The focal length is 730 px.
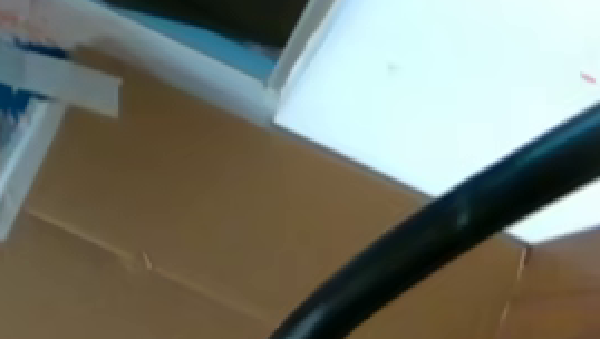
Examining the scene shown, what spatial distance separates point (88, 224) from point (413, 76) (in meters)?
0.396

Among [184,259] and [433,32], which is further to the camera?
[184,259]

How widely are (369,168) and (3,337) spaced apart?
0.477 m

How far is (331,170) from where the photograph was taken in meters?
0.899

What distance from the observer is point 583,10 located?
525mm

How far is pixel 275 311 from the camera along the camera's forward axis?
84.4 centimetres

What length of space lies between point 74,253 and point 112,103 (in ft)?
0.612

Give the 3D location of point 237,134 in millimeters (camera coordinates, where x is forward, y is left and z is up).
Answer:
(884, 78, 41)

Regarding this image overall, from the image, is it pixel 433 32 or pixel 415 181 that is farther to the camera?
pixel 415 181

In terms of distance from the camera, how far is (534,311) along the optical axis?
84.3 centimetres

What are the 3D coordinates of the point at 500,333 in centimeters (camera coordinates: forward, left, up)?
(88.3, -22.9, -19.2)

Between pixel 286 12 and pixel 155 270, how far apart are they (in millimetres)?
324

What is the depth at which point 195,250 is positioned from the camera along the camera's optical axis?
0.839 m

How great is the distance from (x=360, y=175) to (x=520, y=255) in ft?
0.706

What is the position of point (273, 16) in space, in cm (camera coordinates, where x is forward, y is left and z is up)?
(83.7, 3.3, 17.0)

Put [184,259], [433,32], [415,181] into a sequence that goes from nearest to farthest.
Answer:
[433,32]
[184,259]
[415,181]

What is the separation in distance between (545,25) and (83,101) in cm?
52.0

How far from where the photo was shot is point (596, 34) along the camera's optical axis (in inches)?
21.36

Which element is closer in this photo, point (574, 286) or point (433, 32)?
point (433, 32)

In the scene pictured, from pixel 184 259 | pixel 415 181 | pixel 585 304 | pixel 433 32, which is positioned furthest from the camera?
pixel 415 181

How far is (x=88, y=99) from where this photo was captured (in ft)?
2.799

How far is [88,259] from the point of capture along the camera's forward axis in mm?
808

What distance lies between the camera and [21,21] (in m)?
0.857
